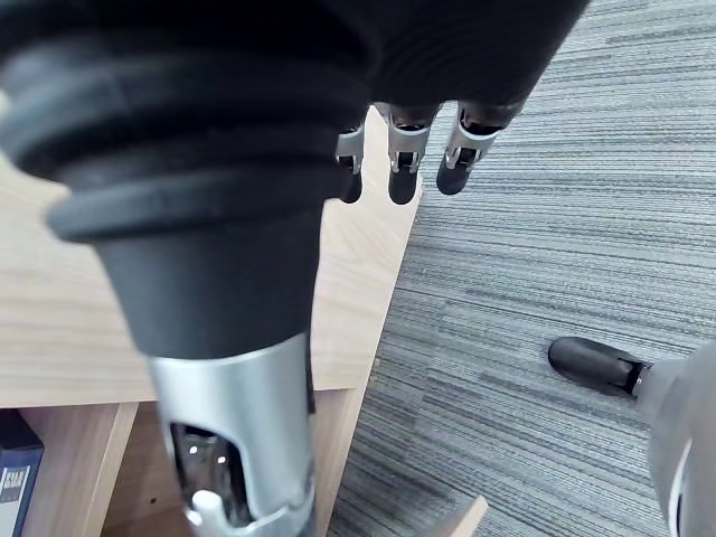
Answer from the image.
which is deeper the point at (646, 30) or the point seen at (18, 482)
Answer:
point at (646, 30)
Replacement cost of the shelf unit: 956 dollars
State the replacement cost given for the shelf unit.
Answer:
The replacement cost of the shelf unit is 956 dollars.
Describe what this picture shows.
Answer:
Black and silver robotic fingers are seen close up in front of light wooden furniture with open compartments, beside a grey striped carpet.
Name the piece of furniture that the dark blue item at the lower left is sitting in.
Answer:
A light wooden shelf unit
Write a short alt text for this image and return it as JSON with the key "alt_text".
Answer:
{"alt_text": "Close-up of black and silver robot fingers above a pale wooden shelf unit and grey carpet"}
